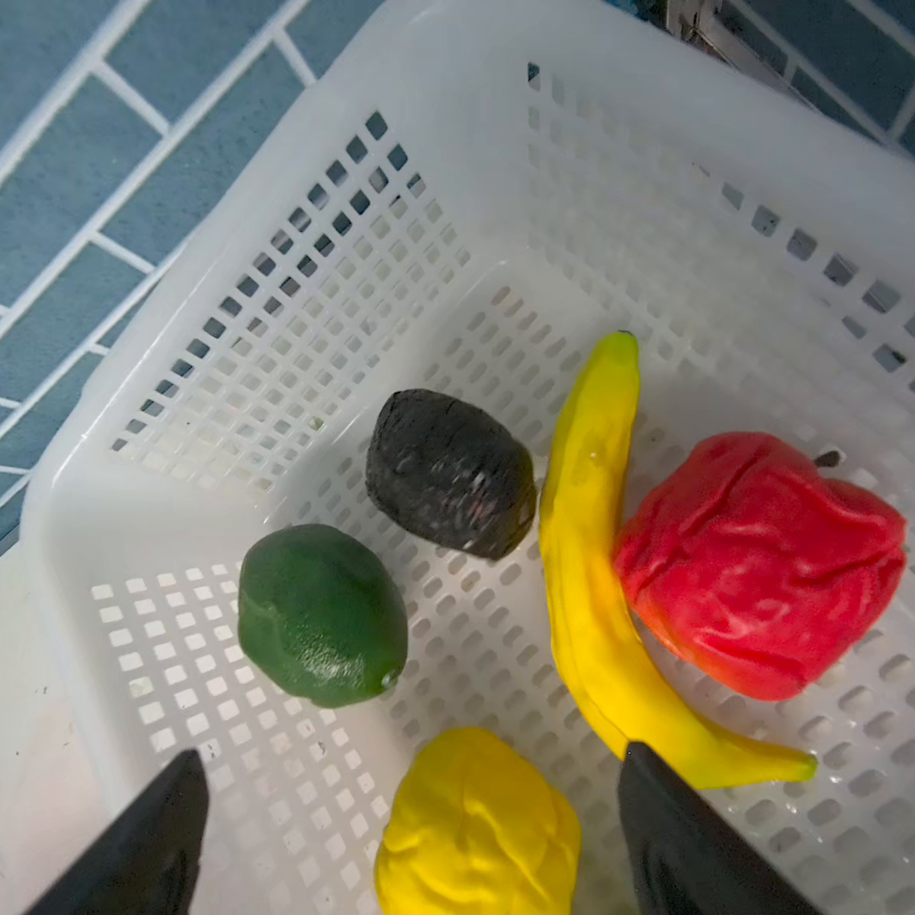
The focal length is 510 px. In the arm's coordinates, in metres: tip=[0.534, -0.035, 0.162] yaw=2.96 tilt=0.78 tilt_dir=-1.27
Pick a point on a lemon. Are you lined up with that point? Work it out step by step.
Lemon: at (477, 817)
Spot straight below the gripper: (534, 666)
Gap right in the image ≈ -0.009 m
Gap up in the image ≈ -0.037 m
Image right, in the arm's axes = (cos(yaw), sin(yaw)) = (cos(2.96), sin(2.96)) = (-0.984, 0.181)
Image up, in the arm's axes = (-sin(yaw), cos(yaw)) = (-0.181, -0.984)
Move = gap right * image right + gap up * image up = -0.009 * (-0.984, 0.181) + (-0.037) * (-0.181, -0.984) = (0.016, 0.035) m
Goal = tip + move = (0.534, -0.035) + (0.016, 0.035) = (0.550, 0.000) m
Length of the move = sqrt(0.016^2 + 0.035^2) = 0.038 m
Lined up (within 0.02 m)? 0.038 >= 0.02, so no
